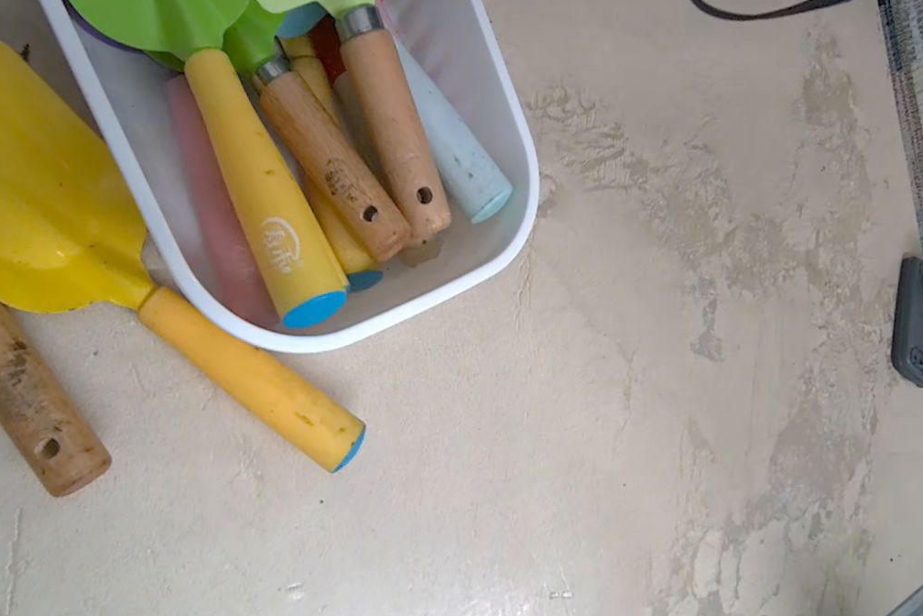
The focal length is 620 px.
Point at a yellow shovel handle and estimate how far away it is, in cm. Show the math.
Position in the image: (255, 378)
Edges: (148, 298), (353, 452)
Span in pixels = √((353 − 148)² + (452 − 298)²) = 256 px
Physical span ≈ 10.1 cm
Distance = focal length × physical span ÷ span in pixels = 620 × 10.1 ÷ 256 = 24.5 cm
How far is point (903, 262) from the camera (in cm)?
56.8
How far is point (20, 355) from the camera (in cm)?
21.8
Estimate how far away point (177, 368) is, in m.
0.264
